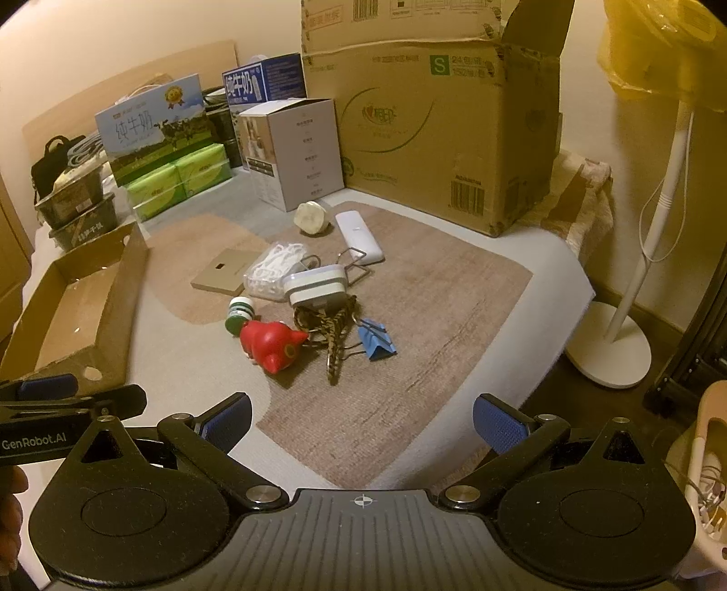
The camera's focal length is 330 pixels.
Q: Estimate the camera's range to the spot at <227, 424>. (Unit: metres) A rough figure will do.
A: 0.10
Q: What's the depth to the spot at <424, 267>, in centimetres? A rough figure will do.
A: 42
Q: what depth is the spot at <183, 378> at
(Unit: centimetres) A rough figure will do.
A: 32
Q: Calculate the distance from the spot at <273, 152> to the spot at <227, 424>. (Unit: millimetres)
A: 503
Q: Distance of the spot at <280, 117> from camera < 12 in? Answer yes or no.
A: No.
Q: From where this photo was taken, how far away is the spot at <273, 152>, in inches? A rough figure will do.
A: 19
